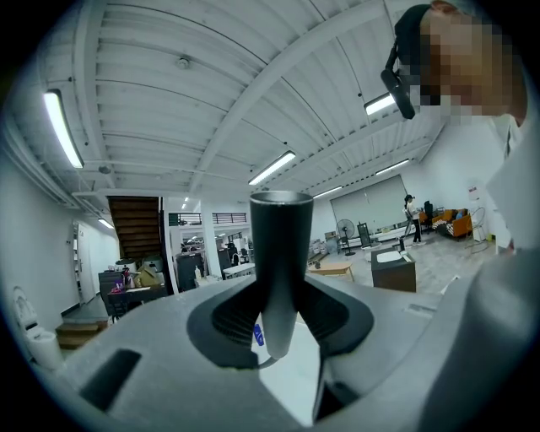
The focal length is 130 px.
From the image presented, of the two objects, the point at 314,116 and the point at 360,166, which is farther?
the point at 360,166

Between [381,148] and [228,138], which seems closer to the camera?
[228,138]

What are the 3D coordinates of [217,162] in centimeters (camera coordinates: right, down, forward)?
(-109.5, -100.2, 223.6)

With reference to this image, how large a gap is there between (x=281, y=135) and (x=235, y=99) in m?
0.944

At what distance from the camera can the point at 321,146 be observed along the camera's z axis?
2.373m

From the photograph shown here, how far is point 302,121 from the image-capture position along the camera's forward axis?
1.664 metres

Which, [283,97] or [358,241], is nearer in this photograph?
[283,97]

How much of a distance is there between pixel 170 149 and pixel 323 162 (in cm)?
329.1

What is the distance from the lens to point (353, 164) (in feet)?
11.321

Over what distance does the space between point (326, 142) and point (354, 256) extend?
4.222 metres

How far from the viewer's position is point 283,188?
4354 mm

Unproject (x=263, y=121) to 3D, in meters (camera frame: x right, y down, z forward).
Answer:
(-0.149, -1.315, 1.575)

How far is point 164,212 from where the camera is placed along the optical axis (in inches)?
97.56

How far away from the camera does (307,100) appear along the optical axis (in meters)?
1.309

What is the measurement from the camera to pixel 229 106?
123.3 cm

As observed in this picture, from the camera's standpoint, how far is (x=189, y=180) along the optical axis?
2.573 m

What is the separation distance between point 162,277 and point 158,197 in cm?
193.2

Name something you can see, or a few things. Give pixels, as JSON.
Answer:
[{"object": "dark handle", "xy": [281, 252]}]
